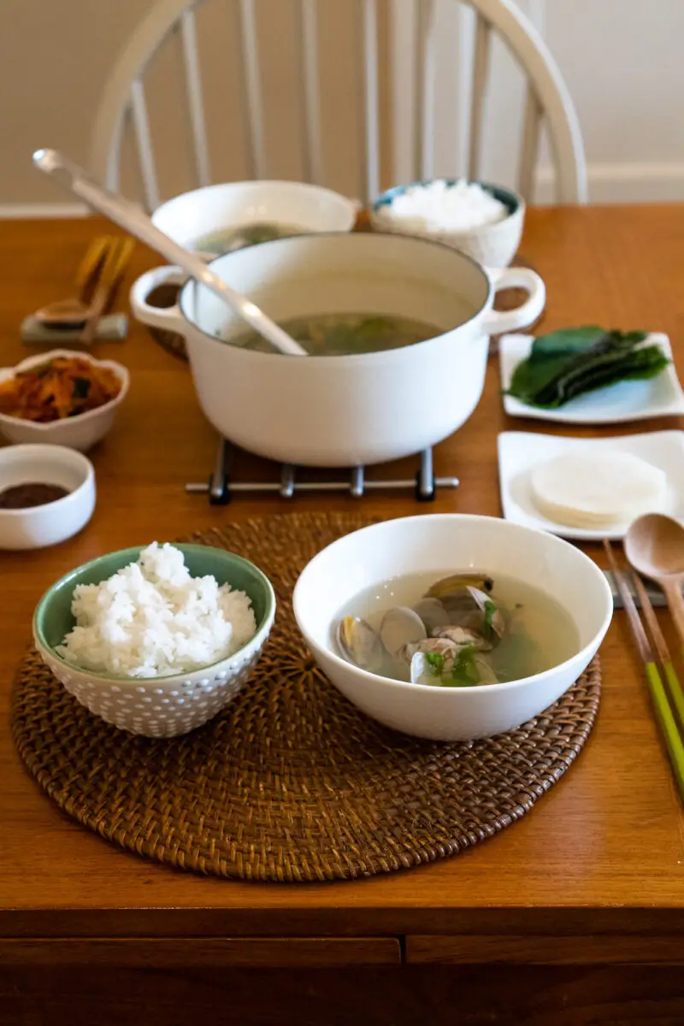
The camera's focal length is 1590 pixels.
Q1. Of the metal ladle at (162, 244) and the woven rattan placemat at (291, 759), which lies nearer to the camera?
A1. The woven rattan placemat

Q2. Does the point at (220, 468) appear closer to the camera than the bowl of white rice at (156, 634) in this picture? Yes or no?
A2. No

Q3. I need to know: is the metal trivet stand at (297, 486) over 70 cm from the camera? Yes or no?
A3. Yes

Q4. how far away is the point at (459, 717) from the camera in this shot
A4. 87.5 cm

Q5. which one closer to camera, the point at (413, 848) or the point at (103, 529)?
A5. The point at (413, 848)

